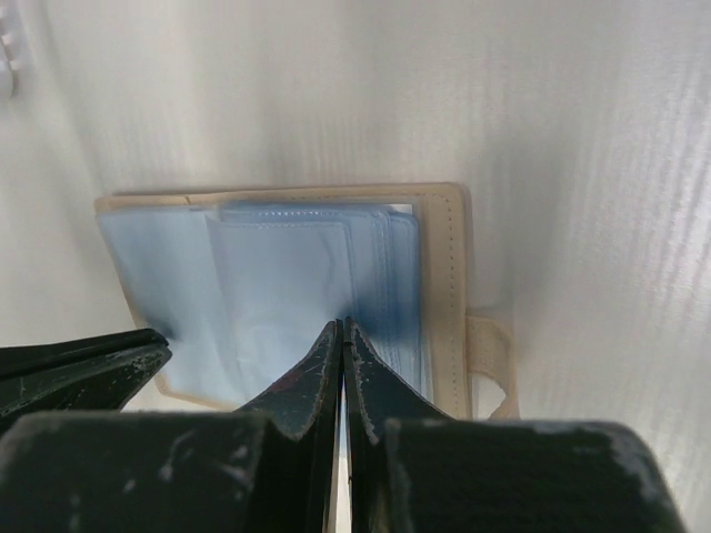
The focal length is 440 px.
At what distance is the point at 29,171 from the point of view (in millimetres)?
213

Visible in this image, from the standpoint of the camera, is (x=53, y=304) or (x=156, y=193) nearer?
(x=156, y=193)

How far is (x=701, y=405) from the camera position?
0.113 metres

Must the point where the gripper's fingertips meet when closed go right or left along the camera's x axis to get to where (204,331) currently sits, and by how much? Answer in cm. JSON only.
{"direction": "left", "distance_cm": 6.2}

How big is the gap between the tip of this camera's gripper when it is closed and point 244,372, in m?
0.065

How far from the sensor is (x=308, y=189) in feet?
0.468

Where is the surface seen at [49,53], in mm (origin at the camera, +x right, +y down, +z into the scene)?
(-125, -89, 176)

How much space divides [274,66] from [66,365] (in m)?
0.135

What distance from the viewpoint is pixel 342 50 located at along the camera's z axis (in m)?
0.122

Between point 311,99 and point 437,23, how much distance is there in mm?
42

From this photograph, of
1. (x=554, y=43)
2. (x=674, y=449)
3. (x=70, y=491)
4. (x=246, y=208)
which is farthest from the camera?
(x=246, y=208)

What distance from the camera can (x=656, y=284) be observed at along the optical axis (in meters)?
0.108

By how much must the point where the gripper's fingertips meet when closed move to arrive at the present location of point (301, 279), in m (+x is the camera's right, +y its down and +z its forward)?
(-0.015, -0.017, 0.006)

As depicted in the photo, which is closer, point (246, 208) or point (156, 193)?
point (246, 208)

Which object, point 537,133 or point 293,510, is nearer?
point 293,510

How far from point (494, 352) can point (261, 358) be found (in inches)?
3.76

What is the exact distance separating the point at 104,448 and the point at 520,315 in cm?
11.6

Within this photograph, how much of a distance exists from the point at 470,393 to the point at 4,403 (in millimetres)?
156

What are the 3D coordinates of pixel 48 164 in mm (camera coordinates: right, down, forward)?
(-146, -50, 204)

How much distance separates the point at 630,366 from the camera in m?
0.118

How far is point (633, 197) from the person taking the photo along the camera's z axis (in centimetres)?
10.3

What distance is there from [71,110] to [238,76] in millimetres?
93

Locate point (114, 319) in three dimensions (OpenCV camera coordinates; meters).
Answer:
(-0.127, 0.026, 0.228)

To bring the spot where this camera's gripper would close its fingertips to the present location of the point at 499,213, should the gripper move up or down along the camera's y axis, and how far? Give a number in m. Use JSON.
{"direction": "up", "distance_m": 0.036}

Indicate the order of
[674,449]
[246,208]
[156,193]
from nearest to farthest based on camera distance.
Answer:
1. [674,449]
2. [246,208]
3. [156,193]

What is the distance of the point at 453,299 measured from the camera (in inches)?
5.19

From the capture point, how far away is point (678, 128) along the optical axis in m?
0.095
